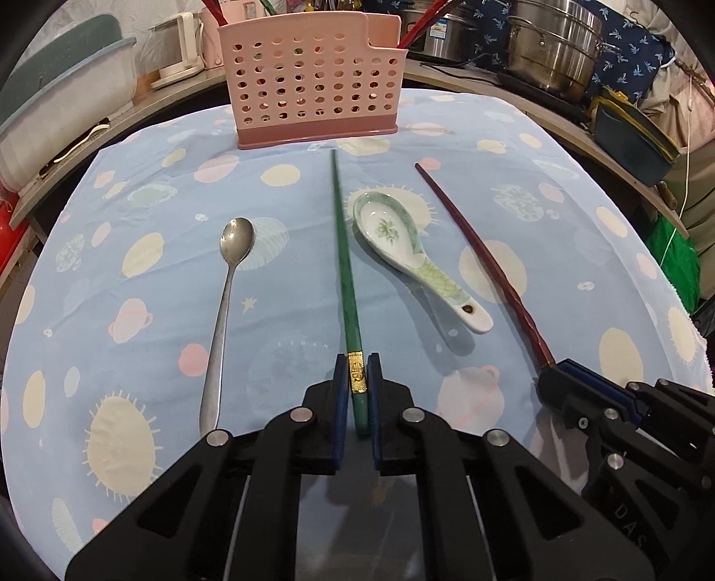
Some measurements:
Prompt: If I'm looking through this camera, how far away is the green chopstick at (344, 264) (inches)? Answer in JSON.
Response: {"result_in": 6.4}

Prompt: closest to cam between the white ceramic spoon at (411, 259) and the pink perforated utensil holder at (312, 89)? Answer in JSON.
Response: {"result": "white ceramic spoon"}

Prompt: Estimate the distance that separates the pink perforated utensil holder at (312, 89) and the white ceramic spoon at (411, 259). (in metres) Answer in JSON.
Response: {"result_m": 0.203}

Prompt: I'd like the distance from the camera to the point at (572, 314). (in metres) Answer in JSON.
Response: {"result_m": 0.141}

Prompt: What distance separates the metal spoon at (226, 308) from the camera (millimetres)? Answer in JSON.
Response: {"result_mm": 146}

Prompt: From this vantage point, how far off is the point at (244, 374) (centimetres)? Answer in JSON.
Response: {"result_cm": 12.4}

